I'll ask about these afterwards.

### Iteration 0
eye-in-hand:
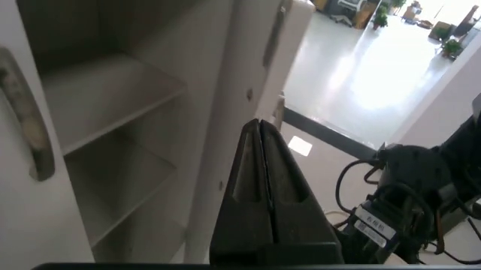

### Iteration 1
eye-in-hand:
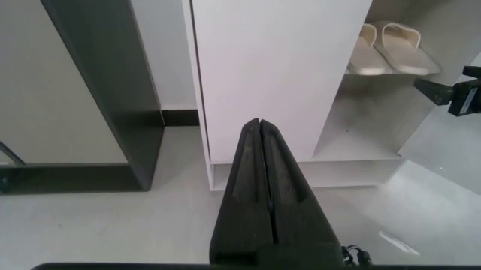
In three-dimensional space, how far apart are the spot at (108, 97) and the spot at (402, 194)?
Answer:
67.4 cm
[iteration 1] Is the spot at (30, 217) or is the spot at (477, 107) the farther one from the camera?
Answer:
The spot at (30, 217)
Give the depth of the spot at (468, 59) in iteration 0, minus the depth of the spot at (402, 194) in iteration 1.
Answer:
38.5 cm
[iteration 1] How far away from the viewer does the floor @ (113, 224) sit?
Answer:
52.6 cm
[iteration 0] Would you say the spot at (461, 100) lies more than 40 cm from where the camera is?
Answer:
Yes
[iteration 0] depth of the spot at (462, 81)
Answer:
101.1 cm
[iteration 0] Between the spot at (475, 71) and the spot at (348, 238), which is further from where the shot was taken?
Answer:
The spot at (475, 71)
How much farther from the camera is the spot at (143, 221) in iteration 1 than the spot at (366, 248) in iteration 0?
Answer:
24.4 cm
